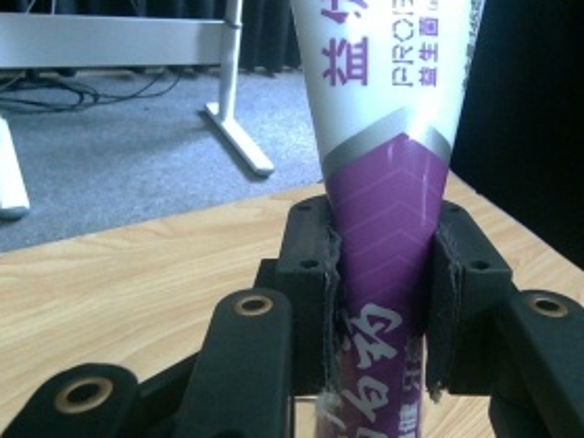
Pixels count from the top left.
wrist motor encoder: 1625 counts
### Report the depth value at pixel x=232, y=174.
1.61 m.

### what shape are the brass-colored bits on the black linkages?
Round, like rings

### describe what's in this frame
A black two-jaw gripper is holding a purple and white tube above a wood-grain surface, with blue-grey carpet, cables and a light metal frame behind it.

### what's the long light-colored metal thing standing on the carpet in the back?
It looks like the leg and foot of a desk or table.

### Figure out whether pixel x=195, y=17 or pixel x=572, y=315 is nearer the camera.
Pixel x=572, y=315.

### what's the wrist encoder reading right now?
1625 counts

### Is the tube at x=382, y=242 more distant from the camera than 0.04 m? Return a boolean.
True

